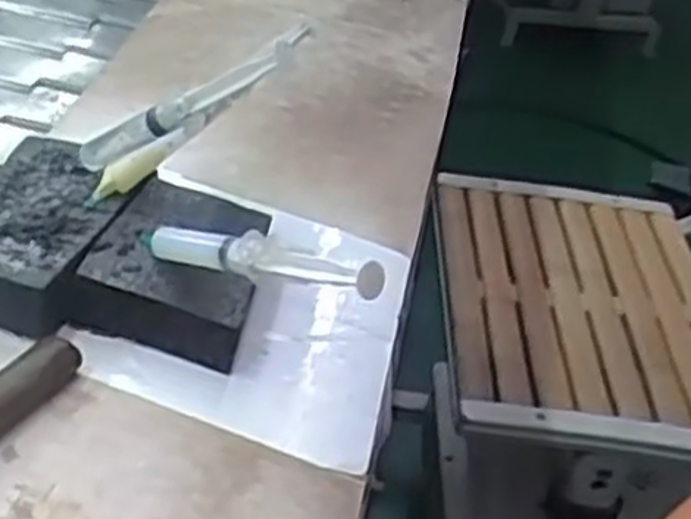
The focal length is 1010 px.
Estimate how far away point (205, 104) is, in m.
0.51
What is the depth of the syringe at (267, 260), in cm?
46.5
